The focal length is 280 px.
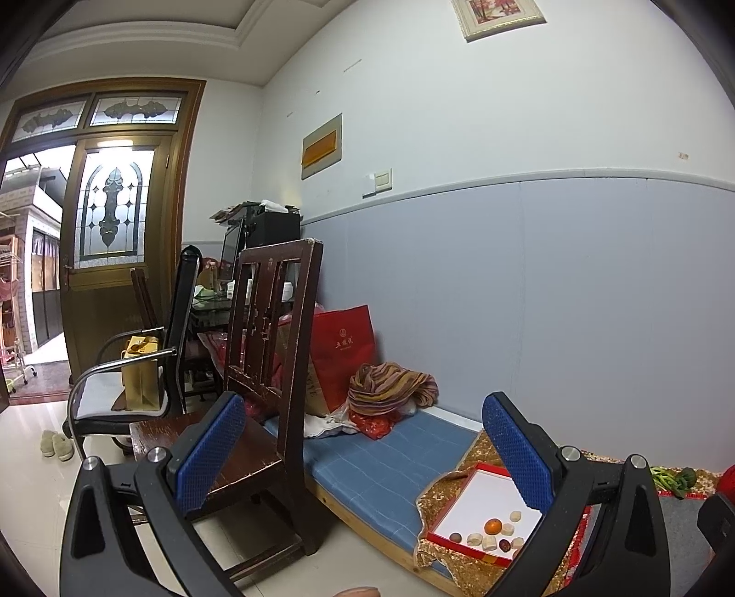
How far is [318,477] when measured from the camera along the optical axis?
23.55 inches

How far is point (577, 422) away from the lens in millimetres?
572

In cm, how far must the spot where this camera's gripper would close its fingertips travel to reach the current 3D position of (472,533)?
47.7

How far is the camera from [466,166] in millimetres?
770

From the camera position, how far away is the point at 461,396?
2.827ft

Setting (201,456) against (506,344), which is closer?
(201,456)

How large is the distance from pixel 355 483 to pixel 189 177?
234.6cm

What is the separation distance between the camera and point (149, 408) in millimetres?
721

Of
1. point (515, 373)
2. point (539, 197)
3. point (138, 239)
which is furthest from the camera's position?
point (138, 239)

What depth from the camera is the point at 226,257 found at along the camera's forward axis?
4.935 ft

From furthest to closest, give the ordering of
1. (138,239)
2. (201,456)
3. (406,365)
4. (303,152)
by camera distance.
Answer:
(138,239) → (303,152) → (406,365) → (201,456)

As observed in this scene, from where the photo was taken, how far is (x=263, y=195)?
6.372ft

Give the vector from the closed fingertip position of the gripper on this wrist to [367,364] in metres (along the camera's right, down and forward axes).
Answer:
(0.012, 0.133, 0.758)

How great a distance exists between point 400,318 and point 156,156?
2281 mm

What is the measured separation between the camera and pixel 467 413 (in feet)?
2.778

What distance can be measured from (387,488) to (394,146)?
1.132 meters

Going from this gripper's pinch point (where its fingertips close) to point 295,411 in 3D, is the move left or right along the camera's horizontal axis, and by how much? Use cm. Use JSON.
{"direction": "left", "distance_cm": 14.4}

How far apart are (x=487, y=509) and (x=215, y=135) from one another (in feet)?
9.265

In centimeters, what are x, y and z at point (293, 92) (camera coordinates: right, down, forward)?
(-50.8, -157.6, 156.1)

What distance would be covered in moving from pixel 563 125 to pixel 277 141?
1858 millimetres

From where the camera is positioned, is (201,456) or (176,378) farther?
(176,378)

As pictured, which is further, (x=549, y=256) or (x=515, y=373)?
(x=515, y=373)

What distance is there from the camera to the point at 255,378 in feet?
2.209

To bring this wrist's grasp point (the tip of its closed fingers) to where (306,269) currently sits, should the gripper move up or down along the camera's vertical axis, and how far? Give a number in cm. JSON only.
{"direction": "up", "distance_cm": 11.9}

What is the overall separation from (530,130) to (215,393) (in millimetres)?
2164

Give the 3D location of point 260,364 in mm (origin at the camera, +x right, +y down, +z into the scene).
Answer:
(-257, 133, 663)

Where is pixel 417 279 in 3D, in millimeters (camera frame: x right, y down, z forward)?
(184, -108, 967)
